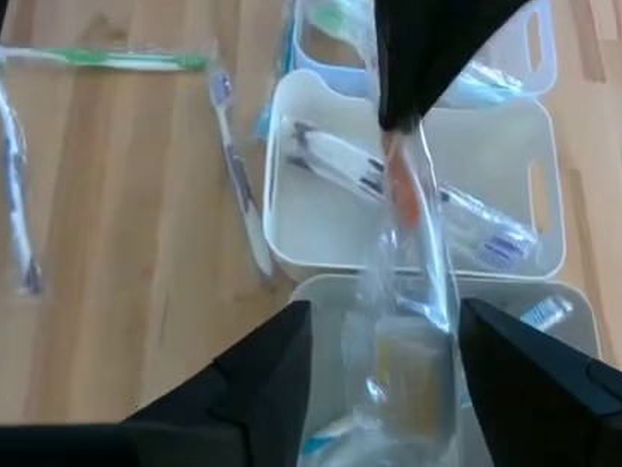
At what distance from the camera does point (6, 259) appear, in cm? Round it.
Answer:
around 36 centimetres
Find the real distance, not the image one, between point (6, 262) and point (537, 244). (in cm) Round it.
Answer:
around 36 centimetres
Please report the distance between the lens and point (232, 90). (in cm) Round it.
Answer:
around 41 centimetres
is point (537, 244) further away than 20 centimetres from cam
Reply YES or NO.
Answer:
YES
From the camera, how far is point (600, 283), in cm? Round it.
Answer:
around 38 centimetres
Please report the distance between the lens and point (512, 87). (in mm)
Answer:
around 351 millimetres
